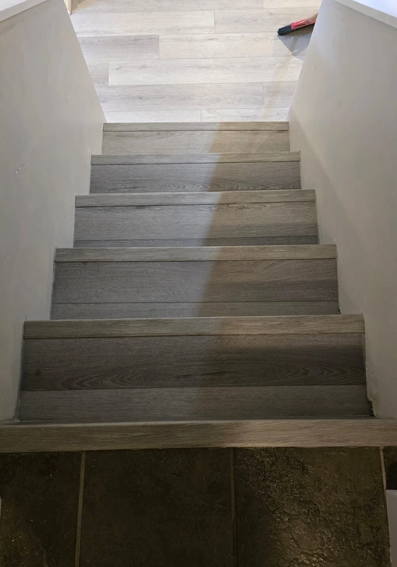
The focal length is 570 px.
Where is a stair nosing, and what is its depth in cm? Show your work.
Position in the image: (191, 326)
Edge pixels: (24, 329), (361, 323)
Size in the image = √((361 − 24)² + (329 − 323)²) = 337 px
Real size ≈ 90.0 cm
Depth = focal length × real size ÷ size in the image = 570 × 90.0 ÷ 337 = 152.2 cm
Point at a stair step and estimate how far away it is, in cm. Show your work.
Position in the image: (193, 369)
Edge pixels: (22, 375), (363, 366)
Size in the image = √((363 − 22)² + (375 − 366)²) = 341 px
Real size ≈ 90.0 cm
Depth = focal length × real size ÷ size in the image = 570 × 90.0 ÷ 341 = 150.4 cm
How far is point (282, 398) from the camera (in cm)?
148.8
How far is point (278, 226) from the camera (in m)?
2.042
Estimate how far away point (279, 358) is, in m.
1.521
